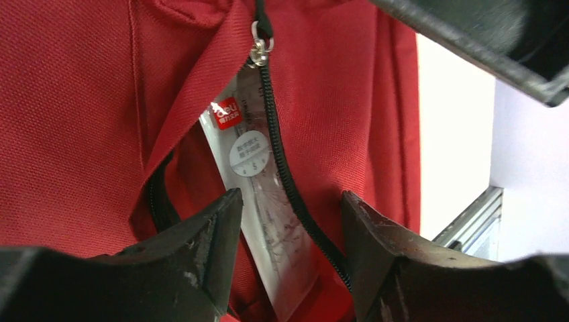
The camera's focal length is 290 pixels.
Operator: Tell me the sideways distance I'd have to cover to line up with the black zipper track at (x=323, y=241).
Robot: I'd say 16 mm to the right.
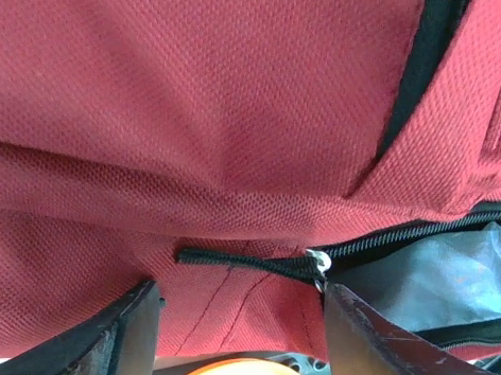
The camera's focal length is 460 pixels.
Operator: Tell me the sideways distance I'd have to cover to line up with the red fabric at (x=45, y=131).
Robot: I'd say 41 mm to the left.
